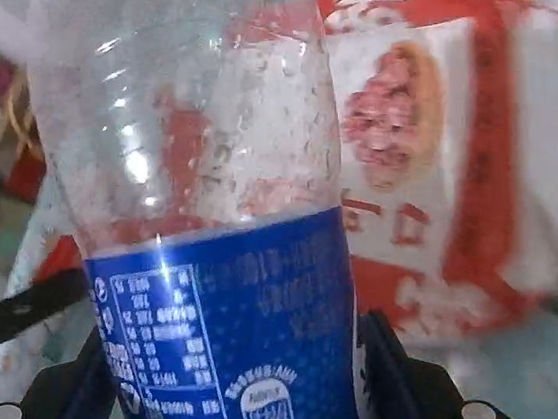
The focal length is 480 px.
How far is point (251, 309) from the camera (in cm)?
7.9
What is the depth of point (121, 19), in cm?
8.7
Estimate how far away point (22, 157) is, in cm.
115.4
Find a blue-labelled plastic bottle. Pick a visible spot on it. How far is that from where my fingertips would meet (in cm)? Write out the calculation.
Where the fingertips would meet: pixel (245, 338), depth ~ 12.9 cm
Blue-labelled plastic bottle: pixel (180, 70), depth ~ 8.5 cm
Forward = object depth - fingertip depth = 8.5 - 12.9 = -4.4 cm
Right of the fingertips ~ -1.2 cm
Down from the fingertips ~ -6.1 cm
Distance = sqrt(forward**2 + right**2 + down**2) = sqrt((-4.4)**2 + (-1.2)**2 + (-6.1)**2) = 7.6 cm
